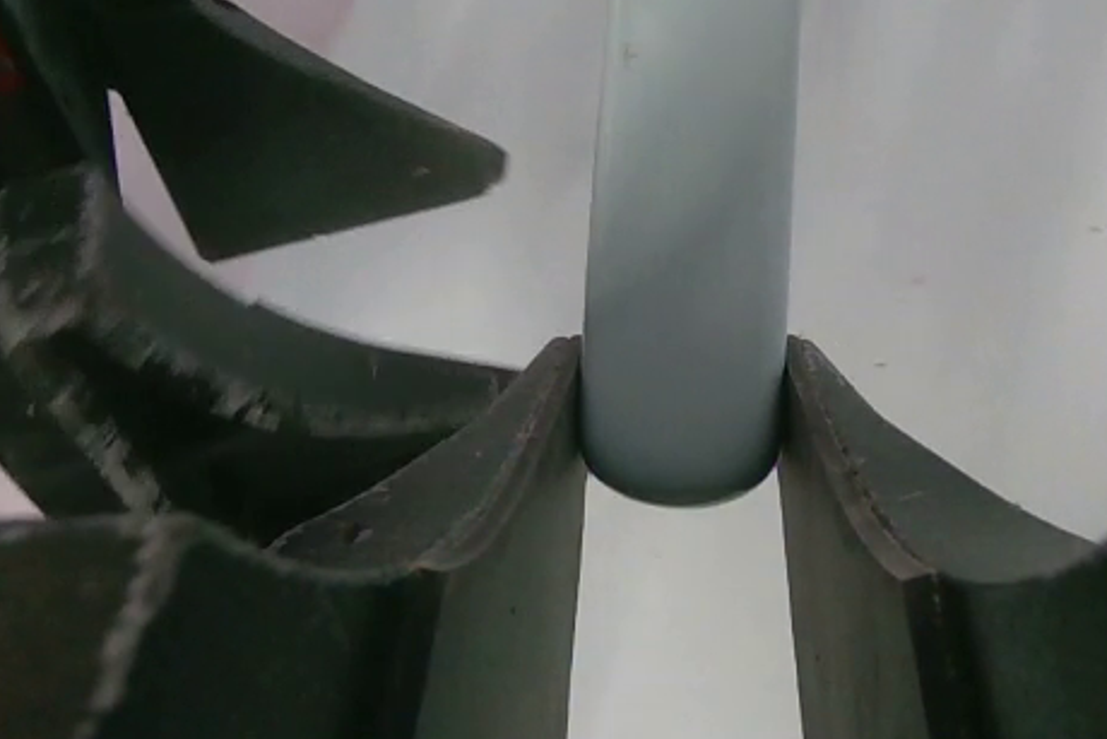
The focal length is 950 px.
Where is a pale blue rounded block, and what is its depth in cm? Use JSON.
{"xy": [699, 95], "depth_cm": 13.5}
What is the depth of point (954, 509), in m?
0.082
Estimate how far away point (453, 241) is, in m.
0.391
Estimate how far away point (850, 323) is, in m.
0.287
